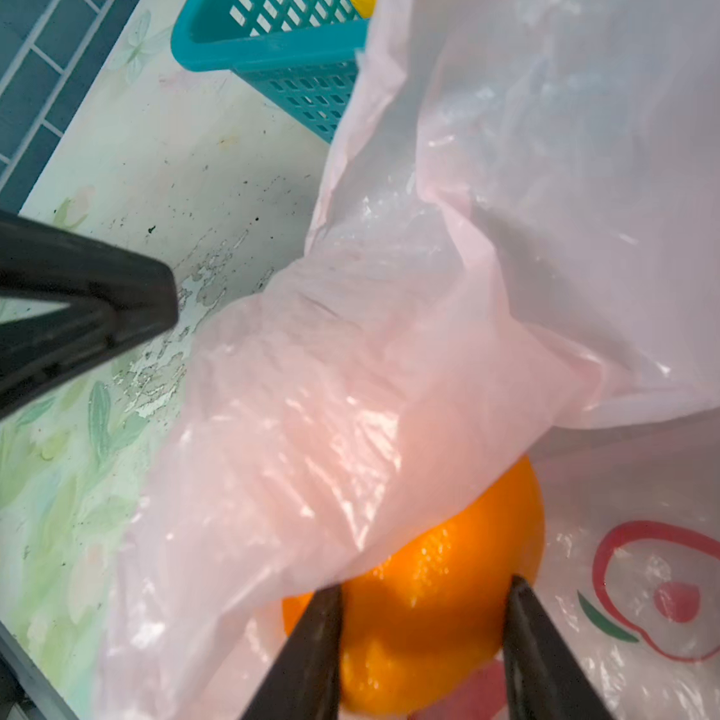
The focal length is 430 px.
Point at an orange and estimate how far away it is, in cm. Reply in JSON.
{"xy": [425, 606], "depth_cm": 8.1}
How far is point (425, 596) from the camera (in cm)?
8.1
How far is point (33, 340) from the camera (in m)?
0.094
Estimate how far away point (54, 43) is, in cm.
53.6
